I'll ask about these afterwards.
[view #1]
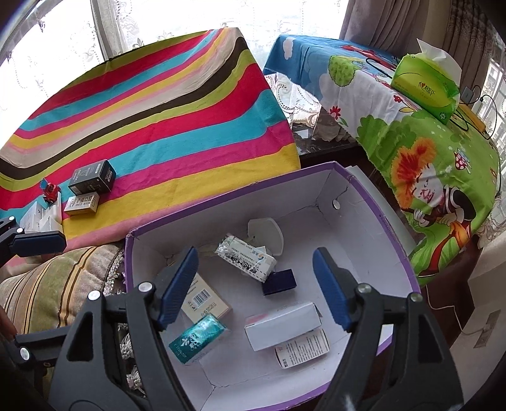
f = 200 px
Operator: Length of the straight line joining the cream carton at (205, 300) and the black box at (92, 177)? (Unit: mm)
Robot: roughly 243 millimeters
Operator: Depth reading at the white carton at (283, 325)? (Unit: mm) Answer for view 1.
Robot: Roughly 189 millimeters from the viewpoint.
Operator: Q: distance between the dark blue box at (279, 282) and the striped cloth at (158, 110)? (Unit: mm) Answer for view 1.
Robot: approx 425 millimeters
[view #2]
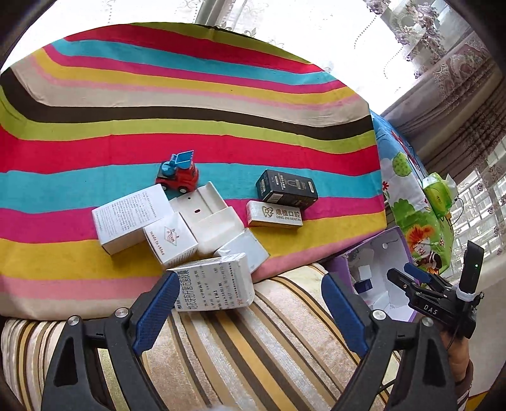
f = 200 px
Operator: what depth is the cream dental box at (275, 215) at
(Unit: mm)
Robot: I'd say 262 millimeters.
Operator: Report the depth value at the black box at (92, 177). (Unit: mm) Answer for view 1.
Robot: Approximately 215 millimeters.
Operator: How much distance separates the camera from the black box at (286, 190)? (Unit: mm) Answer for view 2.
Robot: Looks like 260 millimeters.
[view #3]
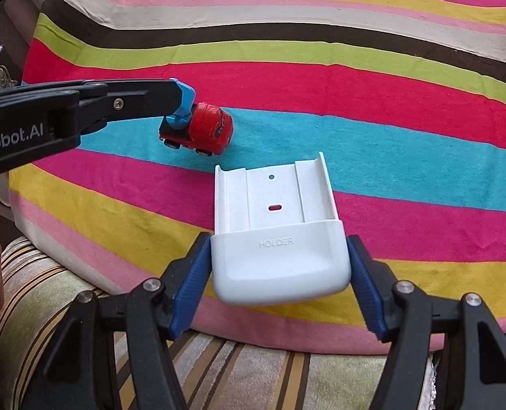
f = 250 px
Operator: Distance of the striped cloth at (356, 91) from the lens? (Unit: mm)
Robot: Somewhere near 191 millimeters.
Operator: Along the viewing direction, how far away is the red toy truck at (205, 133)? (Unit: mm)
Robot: The depth is 162 millimeters.
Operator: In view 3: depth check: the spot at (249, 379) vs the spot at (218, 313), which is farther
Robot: The spot at (218, 313) sits farther back.
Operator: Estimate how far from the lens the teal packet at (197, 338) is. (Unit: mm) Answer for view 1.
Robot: 154 millimeters from the camera.
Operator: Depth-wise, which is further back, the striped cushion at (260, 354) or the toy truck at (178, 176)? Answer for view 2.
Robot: It would be the toy truck.
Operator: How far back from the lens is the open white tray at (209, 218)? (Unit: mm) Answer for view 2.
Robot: That's 214 millimeters.
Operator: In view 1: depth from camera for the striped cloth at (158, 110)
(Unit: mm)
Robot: The camera is 374 millimeters from the striped cloth at (158, 110).
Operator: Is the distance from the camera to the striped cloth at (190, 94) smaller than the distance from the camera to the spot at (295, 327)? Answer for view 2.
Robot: no
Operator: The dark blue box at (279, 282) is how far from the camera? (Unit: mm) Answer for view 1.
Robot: I'd say 261 millimeters.
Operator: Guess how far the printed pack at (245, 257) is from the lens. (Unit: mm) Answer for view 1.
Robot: Its depth is about 237 millimeters.
